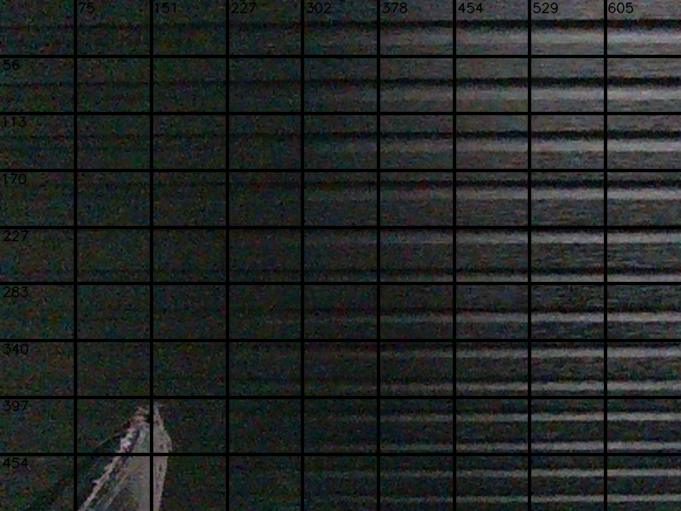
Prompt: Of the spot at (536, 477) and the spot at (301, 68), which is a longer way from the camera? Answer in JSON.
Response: {"result": "spot at (536, 477)"}

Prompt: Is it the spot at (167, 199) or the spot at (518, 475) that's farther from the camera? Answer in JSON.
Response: {"result": "spot at (518, 475)"}

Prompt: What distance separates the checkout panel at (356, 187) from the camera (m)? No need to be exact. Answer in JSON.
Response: {"result_m": 0.29}

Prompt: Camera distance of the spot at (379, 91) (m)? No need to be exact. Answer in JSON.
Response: {"result_m": 0.26}

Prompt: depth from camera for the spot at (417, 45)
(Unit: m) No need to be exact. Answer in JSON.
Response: {"result_m": 0.25}

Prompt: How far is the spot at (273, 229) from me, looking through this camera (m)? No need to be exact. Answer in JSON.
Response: {"result_m": 0.30}

